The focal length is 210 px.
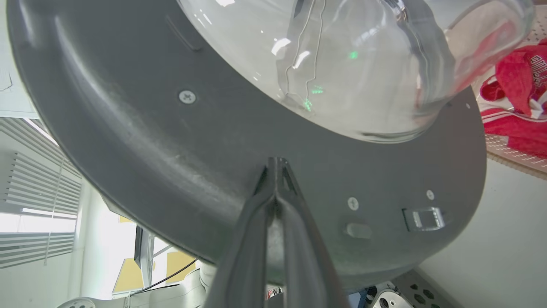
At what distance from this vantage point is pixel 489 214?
42.4cm
